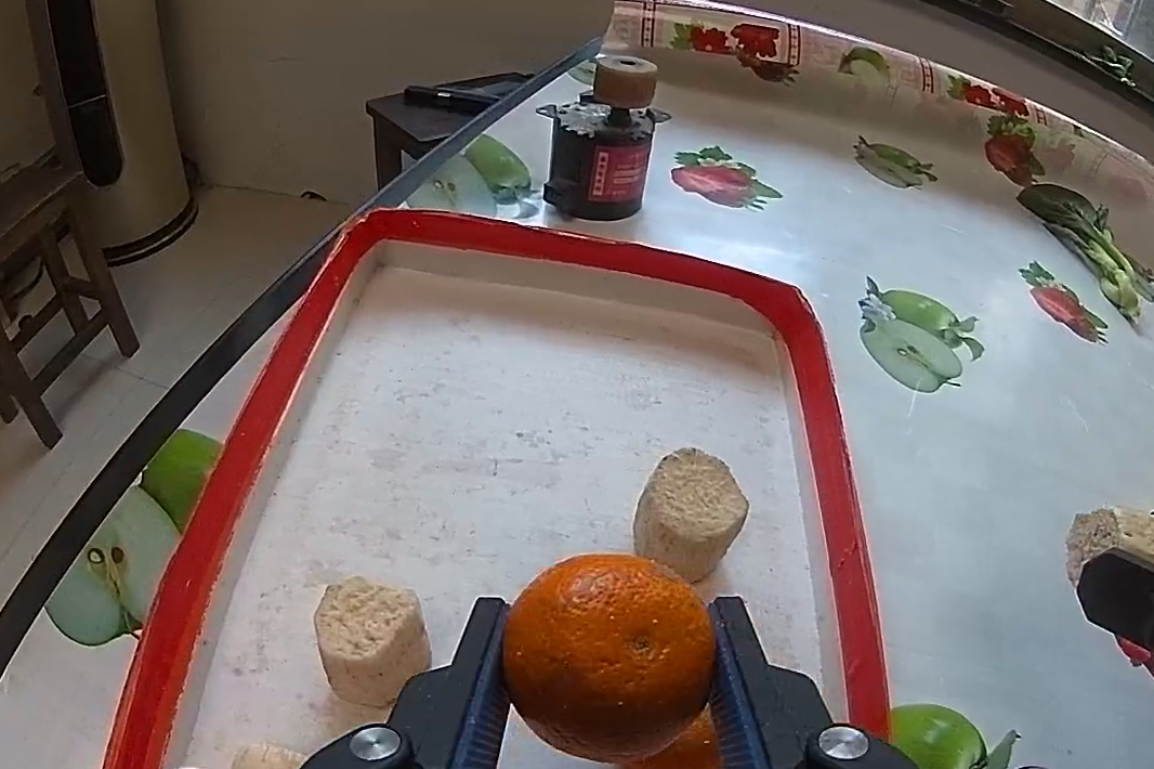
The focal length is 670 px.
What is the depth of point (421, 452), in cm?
23.4
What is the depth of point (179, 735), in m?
0.150
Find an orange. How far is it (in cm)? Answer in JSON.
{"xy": [606, 644], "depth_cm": 9.8}
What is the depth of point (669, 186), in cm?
41.1
